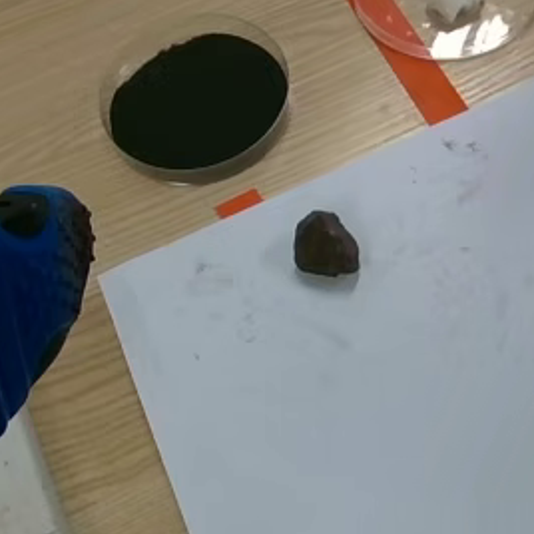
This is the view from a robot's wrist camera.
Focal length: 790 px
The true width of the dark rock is 1.0 inches.
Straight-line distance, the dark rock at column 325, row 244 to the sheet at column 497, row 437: 3.9 inches.
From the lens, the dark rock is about 12.3 inches away.
